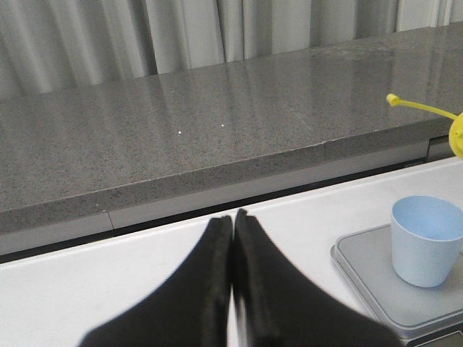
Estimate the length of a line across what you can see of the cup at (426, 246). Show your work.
Real size: about 10.0 cm
Opposite edges: (426, 196), (426, 286)
Apparent size = 286 - 196 = 90 px
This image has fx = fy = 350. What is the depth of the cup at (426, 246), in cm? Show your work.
Distance from the camera = focal length * real size / apparent size = 350 * 10.0 / 90 = 38.9 cm
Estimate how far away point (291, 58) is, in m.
1.09
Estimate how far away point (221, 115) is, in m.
0.76
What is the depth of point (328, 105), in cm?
73.4
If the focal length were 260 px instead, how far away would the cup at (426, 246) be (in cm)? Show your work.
Distance from the camera = focal length * real size / apparent size = 260 * 10.0 / 90 = 28.9 cm
